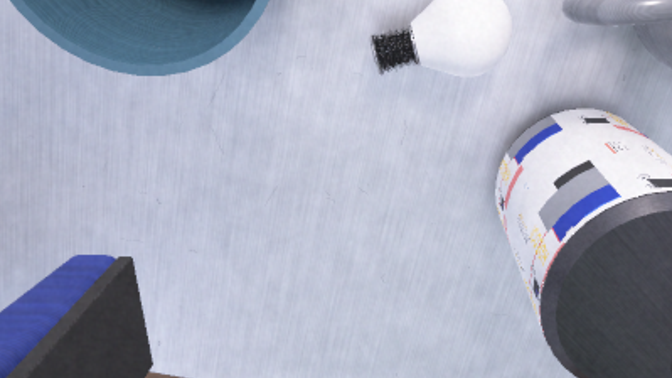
Estimate the real-world distance between the can seen at (613, 243) and the bulb seen at (450, 34). No need to be exact. -> Around 101 mm, point to point.
Find the depth of the bulb seen at (450, 34). No need to be exact. -> Depth: 237 mm.
How far is it from the surface at (336, 272) over to the surface at (470, 32)? No need to be exact. -> I get 137 mm.
The surface at (229, 75) and the surface at (322, 43): distance? No need to be exact. -> 43 mm or so.
